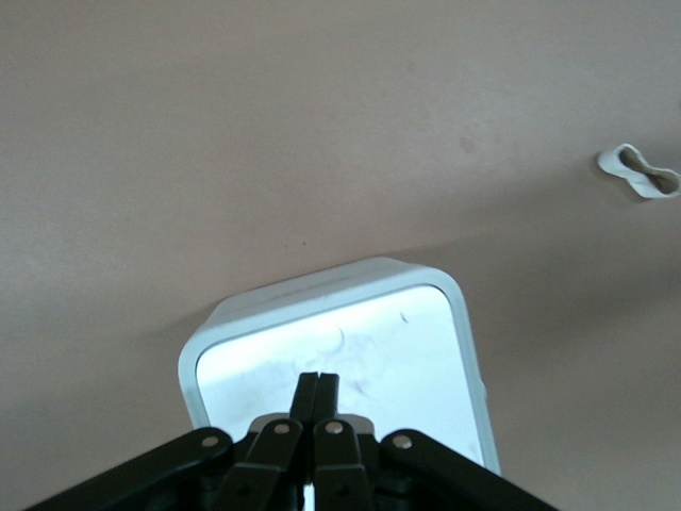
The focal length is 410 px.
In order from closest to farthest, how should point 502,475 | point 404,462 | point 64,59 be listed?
1. point 404,462
2. point 64,59
3. point 502,475

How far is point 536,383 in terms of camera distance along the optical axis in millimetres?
359

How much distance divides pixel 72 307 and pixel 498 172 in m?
0.340

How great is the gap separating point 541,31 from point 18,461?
51.6 cm

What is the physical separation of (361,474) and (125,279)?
0.868ft

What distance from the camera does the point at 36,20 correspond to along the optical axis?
10.71 inches

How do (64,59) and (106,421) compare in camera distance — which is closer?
(64,59)

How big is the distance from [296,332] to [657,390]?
1.219 ft

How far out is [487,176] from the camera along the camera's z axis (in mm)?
332

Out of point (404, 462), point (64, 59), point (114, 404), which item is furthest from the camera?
point (114, 404)

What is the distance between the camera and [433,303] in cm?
20.0

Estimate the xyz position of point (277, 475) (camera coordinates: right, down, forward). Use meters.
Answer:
(-0.015, 0.048, 0.091)

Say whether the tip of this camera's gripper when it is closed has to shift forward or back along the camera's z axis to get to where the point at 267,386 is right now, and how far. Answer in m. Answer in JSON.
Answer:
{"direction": "forward", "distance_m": 0.033}

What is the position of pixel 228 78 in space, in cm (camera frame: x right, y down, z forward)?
(-8.3, -13.1, 29.5)

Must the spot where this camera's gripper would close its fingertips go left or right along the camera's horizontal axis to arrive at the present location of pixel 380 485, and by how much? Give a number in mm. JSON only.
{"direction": "right", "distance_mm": 20}

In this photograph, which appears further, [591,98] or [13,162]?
[591,98]

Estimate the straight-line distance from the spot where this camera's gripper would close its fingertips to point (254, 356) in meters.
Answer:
0.047

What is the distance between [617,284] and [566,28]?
0.220m

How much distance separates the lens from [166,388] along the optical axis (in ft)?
1.021

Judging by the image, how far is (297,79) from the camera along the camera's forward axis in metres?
0.302

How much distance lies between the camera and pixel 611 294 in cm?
36.0

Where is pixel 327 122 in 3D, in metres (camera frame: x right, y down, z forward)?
(-0.012, -0.103, 0.309)

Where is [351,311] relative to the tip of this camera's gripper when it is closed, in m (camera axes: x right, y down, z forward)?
(0.014, -0.038, 0.032)

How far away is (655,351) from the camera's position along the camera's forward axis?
1.224ft

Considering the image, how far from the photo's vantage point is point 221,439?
0.367ft

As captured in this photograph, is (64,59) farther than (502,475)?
No

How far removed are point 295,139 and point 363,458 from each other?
0.804ft
